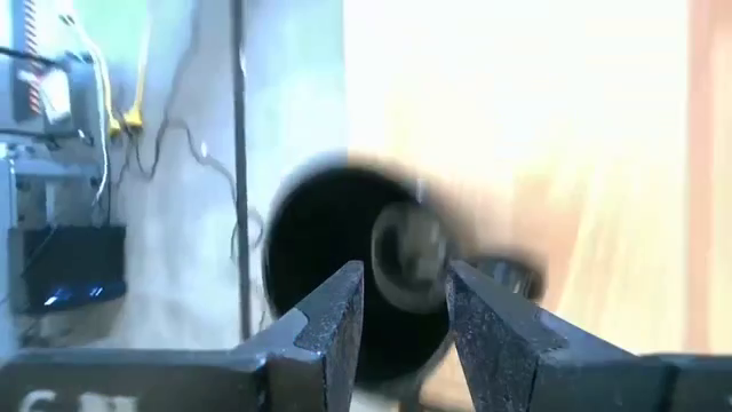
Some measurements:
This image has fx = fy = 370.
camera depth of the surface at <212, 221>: 1.79 metres
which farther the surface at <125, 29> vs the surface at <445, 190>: the surface at <125, 29>
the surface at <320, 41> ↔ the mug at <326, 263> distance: 1.43 metres
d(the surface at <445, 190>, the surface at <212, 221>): 1.76 metres
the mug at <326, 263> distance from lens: 0.22 metres
